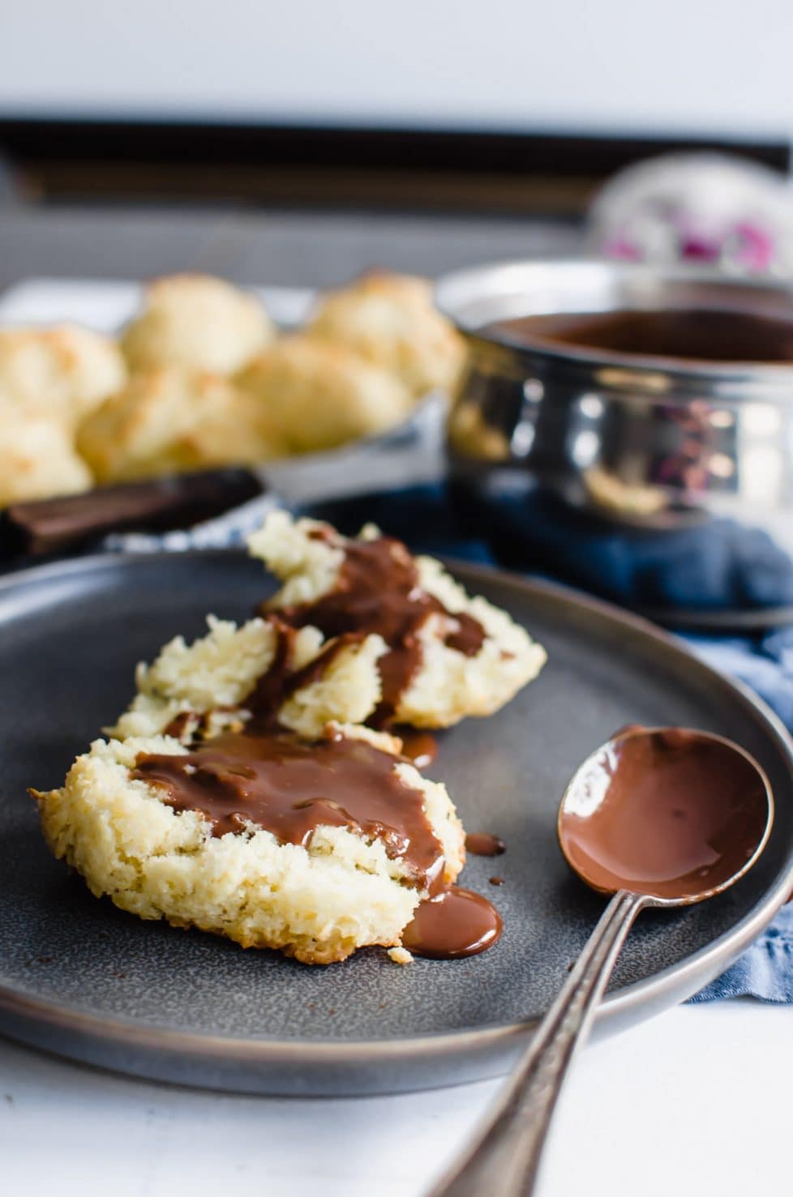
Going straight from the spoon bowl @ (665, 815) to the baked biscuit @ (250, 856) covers 84 millimeters.
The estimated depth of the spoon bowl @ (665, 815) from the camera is 351 millimeters.
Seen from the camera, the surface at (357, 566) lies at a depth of 396 millimeters.
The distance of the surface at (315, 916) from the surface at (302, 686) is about 76 millimeters.
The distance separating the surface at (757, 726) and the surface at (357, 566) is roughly 91 millimeters.
